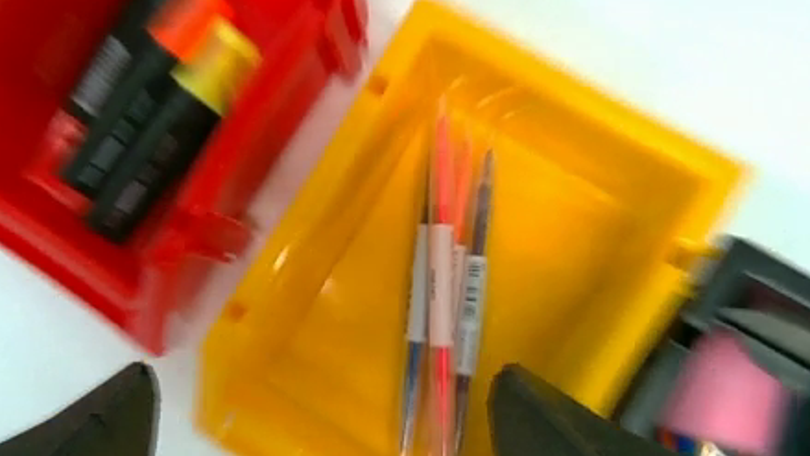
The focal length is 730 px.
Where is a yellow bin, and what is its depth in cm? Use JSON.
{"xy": [609, 200], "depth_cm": 29.2}
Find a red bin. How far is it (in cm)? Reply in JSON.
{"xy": [15, 43], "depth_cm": 28.4}
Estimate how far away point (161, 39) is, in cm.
30.7
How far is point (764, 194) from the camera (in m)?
0.293
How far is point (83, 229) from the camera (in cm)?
31.0
